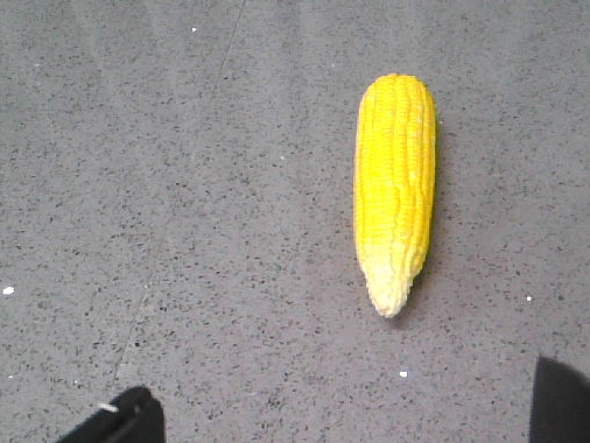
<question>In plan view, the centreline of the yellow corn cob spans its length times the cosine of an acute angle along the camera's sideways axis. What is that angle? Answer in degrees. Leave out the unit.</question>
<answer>83</answer>
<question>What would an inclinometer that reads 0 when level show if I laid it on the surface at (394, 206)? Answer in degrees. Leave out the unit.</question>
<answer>8</answer>
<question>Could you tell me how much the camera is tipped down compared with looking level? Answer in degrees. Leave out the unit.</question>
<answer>47</answer>
